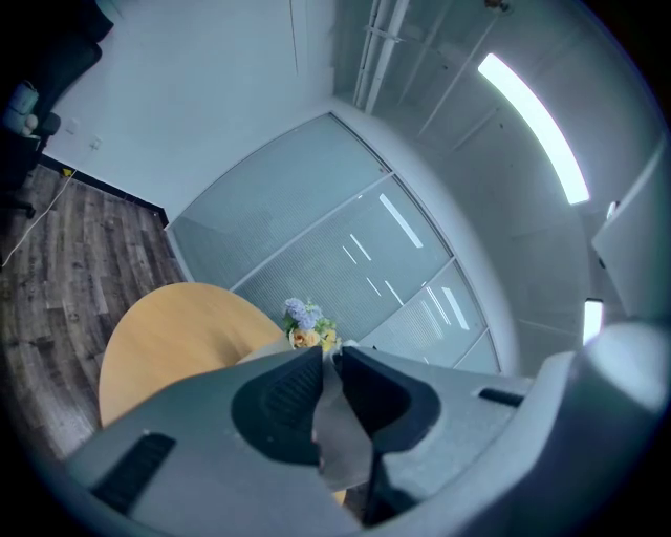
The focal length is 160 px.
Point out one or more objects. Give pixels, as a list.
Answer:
- kettle [338, 435]

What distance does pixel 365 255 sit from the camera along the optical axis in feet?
4.574

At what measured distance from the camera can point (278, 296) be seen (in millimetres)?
1326

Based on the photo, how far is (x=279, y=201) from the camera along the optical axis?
135.6 cm

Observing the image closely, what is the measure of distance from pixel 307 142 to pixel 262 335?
1.804m

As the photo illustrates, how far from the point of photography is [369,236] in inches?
55.32

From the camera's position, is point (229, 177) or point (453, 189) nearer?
point (229, 177)

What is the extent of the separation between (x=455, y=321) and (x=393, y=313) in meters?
0.789

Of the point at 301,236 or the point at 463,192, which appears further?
the point at 463,192

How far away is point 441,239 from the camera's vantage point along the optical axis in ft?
4.826

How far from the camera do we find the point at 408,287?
55.42 inches

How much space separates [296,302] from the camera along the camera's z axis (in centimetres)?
40.3

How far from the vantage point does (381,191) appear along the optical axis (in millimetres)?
1440

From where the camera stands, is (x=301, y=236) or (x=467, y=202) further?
(x=467, y=202)

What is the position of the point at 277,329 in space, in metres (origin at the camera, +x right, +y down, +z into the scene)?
(-0.355, 0.386, 0.909)

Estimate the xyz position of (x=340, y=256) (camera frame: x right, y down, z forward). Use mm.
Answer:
(48, -98, 1377)

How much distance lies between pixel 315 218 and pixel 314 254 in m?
0.323

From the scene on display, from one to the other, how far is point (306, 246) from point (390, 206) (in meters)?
0.899
